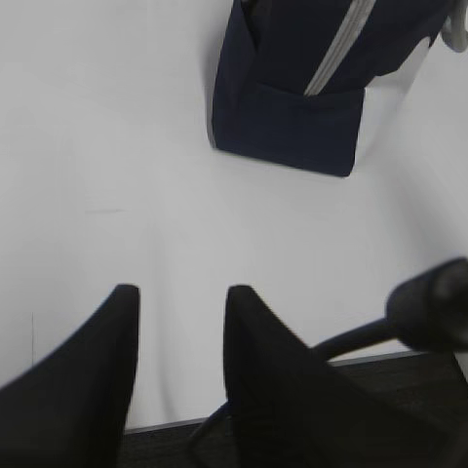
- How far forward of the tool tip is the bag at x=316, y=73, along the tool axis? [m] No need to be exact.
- 0.32 metres
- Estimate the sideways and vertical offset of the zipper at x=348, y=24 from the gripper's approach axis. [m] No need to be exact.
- right 0.12 metres, then up 0.08 metres
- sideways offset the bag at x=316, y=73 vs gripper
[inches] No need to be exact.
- right 4 inches
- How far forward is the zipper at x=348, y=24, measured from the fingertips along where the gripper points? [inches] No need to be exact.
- 11 inches
